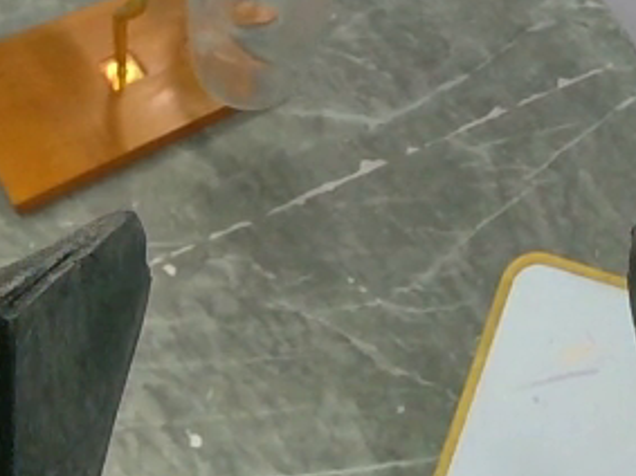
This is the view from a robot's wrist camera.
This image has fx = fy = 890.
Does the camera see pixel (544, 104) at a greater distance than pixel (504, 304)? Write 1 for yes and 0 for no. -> 1
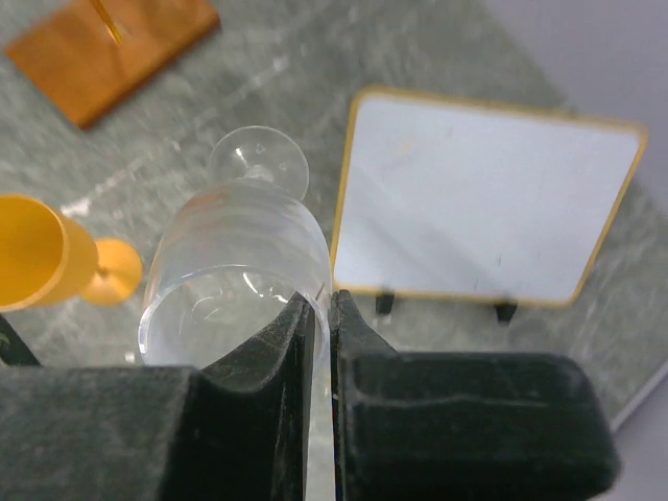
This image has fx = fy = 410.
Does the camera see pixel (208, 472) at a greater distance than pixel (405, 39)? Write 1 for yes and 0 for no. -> 0
